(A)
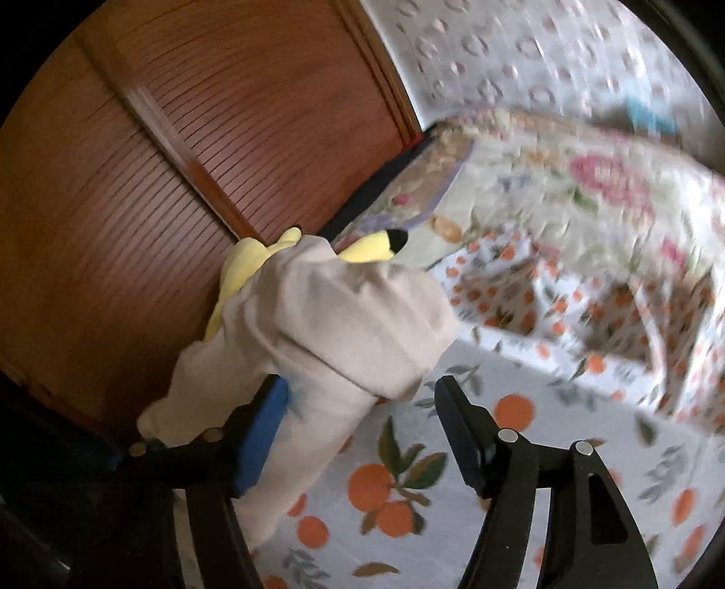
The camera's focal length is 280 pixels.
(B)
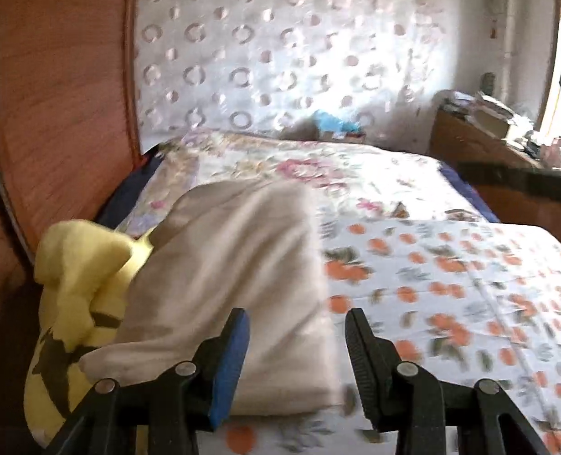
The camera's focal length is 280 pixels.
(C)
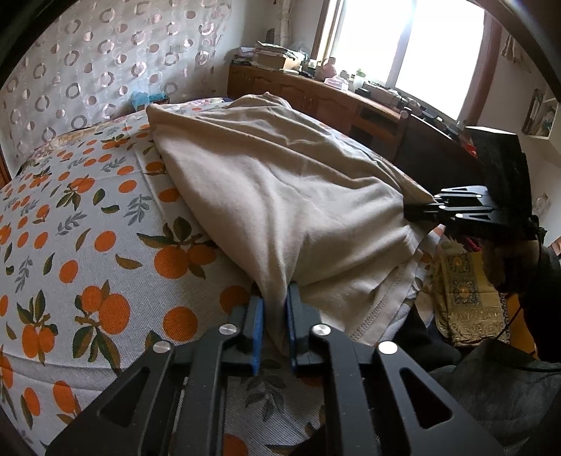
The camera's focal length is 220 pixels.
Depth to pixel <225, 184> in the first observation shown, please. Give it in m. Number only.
0.469
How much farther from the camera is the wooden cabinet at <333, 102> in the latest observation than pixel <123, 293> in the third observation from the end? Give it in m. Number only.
0.782
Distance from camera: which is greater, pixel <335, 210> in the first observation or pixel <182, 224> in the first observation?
pixel <335, 210> in the first observation
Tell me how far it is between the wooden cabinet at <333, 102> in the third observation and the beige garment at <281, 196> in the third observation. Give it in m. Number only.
1.369
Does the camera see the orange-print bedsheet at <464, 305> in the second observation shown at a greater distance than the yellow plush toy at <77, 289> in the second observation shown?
No
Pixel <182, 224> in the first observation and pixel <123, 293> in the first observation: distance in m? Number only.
0.183
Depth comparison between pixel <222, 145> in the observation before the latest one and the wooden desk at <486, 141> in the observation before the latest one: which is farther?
wooden desk at <486, 141> in the observation before the latest one
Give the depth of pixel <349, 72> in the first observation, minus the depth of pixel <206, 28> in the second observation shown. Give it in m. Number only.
-0.853
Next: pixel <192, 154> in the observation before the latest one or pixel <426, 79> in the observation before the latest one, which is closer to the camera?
pixel <192, 154> in the observation before the latest one
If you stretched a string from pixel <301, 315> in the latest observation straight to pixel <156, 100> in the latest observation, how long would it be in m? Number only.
1.972
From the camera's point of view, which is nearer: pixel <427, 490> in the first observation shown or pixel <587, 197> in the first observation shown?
pixel <427, 490> in the first observation shown
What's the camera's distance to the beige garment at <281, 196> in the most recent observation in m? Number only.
0.156
